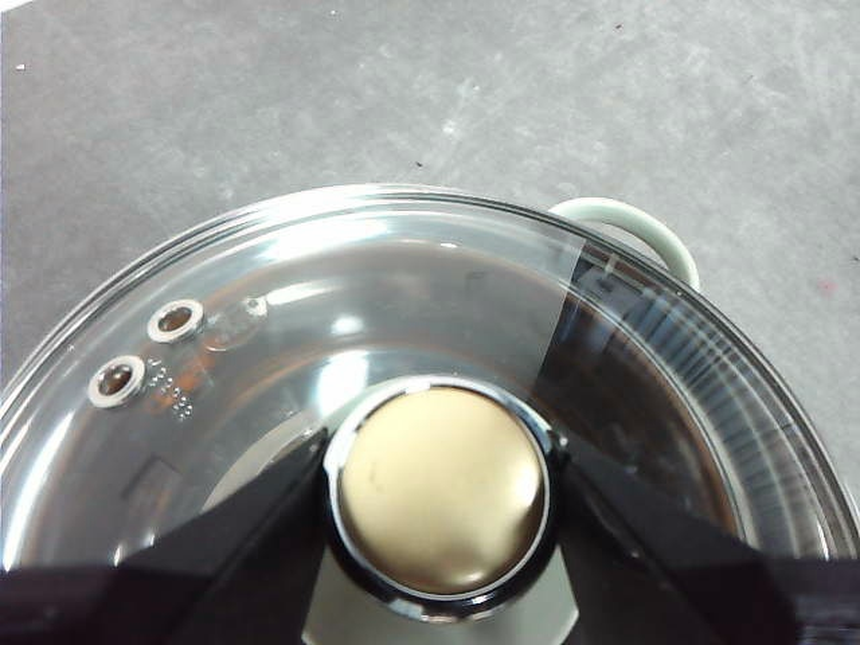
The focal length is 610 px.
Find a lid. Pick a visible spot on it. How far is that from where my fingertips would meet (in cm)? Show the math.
Where the fingertips would meet: at (439, 446), depth ≈ 13.3 cm
Lid: at (255, 323), depth ≈ 19.7 cm
Forward = object depth - fingertip depth = 19.7 - 13.3 = 6.4 cm
Right of the fingertips ≈ -5.9 cm
Down from the fingertips ≈ -2.7 cm
Total distance = sqrt(forward^2 + right^2 + down^2) = sqrt(6.4^2 + (-5.9)^2 + (-2.7)^2) = 9.1 cm
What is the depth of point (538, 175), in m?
0.42
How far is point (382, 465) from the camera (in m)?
0.11
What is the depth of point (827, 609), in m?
0.05
